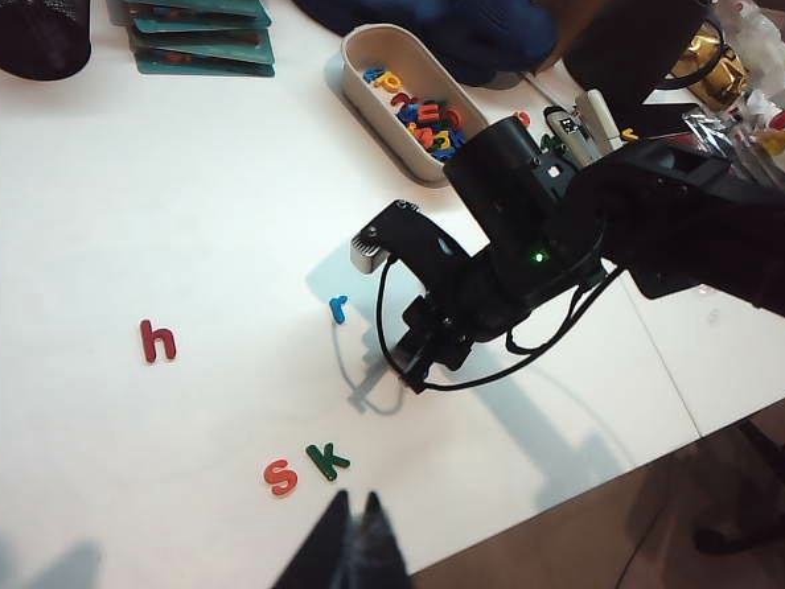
Prompt: How far is the red letter @ <275, 473> from the end effector fingertips?
Response: 14.6 inches.

